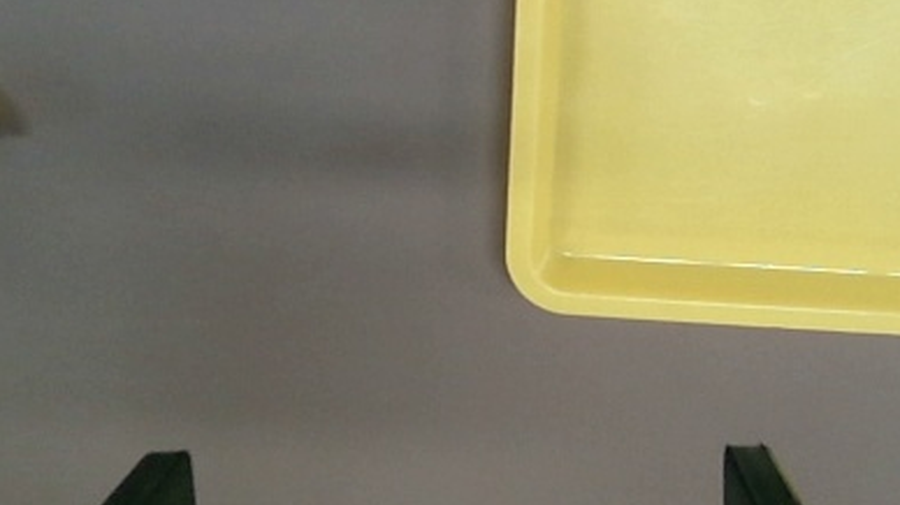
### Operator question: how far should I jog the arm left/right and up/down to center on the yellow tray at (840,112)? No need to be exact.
Go 194 mm to the right and 35 mm up.

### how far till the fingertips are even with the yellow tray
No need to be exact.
The yellow tray is 343 mm ahead.

